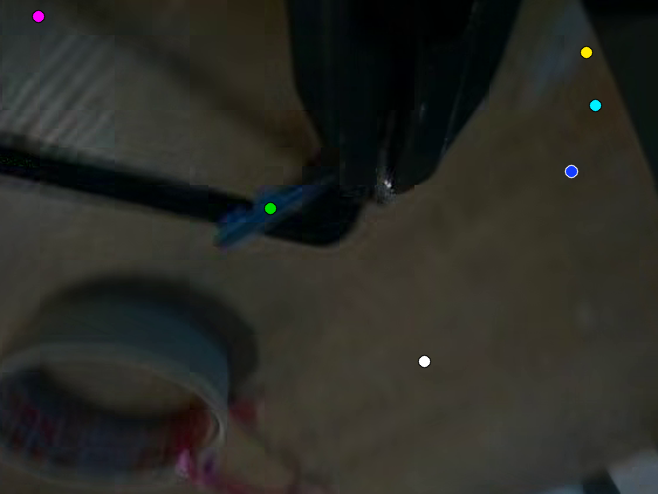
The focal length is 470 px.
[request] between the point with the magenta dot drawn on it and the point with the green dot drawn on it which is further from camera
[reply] The point with the green dot drawn on it
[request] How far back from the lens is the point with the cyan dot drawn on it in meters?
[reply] Approx. 0.143 meters
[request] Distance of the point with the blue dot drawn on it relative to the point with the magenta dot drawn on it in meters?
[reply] Approx. 0.162 meters
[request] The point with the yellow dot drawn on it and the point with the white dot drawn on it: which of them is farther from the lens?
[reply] The point with the white dot drawn on it
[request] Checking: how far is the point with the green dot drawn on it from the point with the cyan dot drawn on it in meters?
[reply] Approx. 0.107 meters
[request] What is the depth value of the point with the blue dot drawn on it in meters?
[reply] Approx. 0.157 meters
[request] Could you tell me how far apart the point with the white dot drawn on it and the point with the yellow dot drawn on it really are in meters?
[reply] Approx. 0.140 meters
